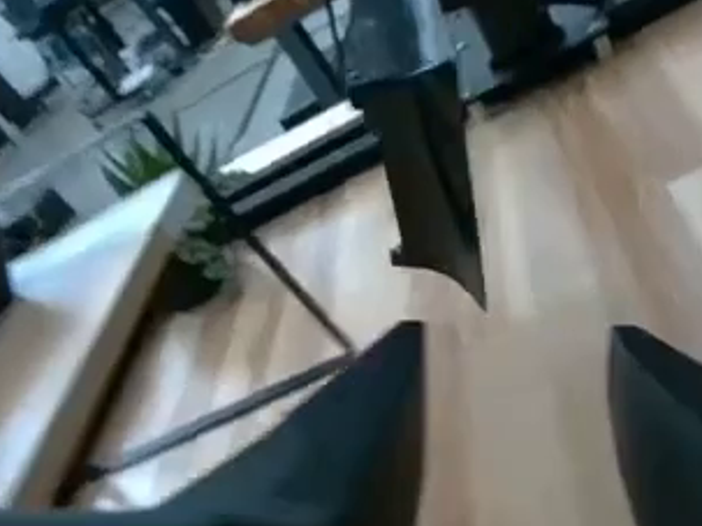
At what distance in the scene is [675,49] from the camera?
50.9 centimetres

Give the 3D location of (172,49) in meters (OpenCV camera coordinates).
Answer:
(-1.086, -1.326, 4.806)

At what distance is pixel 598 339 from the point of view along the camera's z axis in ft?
1.133

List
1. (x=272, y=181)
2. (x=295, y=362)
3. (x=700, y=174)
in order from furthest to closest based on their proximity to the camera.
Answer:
(x=272, y=181), (x=295, y=362), (x=700, y=174)

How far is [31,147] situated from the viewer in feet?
15.258

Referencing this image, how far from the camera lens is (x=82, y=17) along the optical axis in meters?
4.672

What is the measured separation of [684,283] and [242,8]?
1584 mm

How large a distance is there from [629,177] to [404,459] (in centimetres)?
38.5

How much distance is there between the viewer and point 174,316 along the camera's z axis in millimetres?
642

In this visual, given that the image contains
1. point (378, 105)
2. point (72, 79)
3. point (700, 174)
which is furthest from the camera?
point (72, 79)

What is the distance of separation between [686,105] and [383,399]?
439 mm

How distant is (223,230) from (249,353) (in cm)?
13.1

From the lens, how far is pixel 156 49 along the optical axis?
480.0 centimetres

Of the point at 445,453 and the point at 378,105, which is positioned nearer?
the point at 378,105

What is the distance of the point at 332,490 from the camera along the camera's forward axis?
62 millimetres

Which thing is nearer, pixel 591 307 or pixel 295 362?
pixel 591 307

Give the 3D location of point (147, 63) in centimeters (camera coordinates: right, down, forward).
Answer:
(-124.1, -123.8, 482.2)

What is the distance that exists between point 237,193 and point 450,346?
0.362 m

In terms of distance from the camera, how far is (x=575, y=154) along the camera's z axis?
0.480 metres

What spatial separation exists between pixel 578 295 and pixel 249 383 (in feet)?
0.736

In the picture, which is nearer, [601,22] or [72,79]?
[601,22]

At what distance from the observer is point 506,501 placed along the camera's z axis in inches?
12.18

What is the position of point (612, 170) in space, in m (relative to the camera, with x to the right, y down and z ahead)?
(0.160, -0.057, 0.441)
